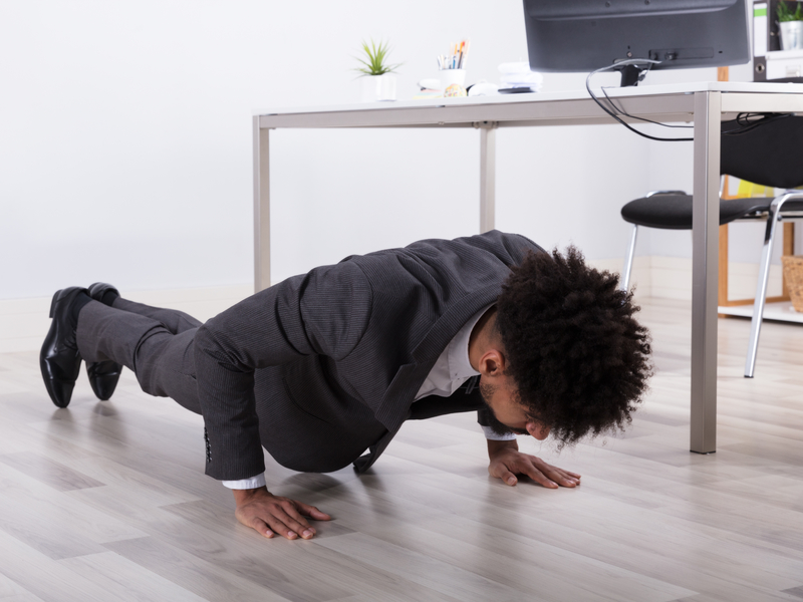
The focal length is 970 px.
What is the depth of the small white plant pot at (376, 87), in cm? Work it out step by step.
Opposite edges: (360, 87), (397, 87)
Actual span ≈ 9.8 cm
Span in pixels = 397 - 360 = 37 px
Depth = focal length * actual span / span in pixels = 970 * 9.8 / 37 = 256.9 cm
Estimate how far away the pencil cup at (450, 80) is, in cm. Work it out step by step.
Opposite edges: (439, 74), (465, 74)
Actual span ≈ 7.1 cm
Span in pixels = 465 - 439 = 26 px
Depth = focal length * actual span / span in pixels = 970 * 7.1 / 26 = 264.9 cm
